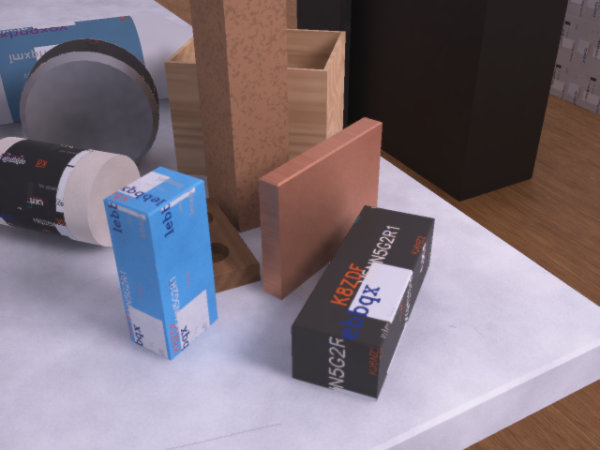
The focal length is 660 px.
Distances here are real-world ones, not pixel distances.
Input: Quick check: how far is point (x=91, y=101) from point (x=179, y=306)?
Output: Around 18 cm.
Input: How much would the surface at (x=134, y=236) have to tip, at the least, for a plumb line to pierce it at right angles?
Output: Around 90 degrees.
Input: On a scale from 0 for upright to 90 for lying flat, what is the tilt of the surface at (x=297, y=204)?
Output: Around 0 degrees.
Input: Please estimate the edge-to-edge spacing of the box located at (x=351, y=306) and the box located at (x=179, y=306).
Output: Around 5 cm.
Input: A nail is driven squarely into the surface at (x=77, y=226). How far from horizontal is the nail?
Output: Around 7 degrees.
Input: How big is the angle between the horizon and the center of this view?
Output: Around 33 degrees.
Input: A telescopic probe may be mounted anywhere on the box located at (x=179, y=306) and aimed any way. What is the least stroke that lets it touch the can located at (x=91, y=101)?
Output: Around 14 cm.
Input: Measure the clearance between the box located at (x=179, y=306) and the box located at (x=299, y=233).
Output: Around 3 cm.
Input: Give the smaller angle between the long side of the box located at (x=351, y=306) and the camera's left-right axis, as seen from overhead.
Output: Around 68 degrees.
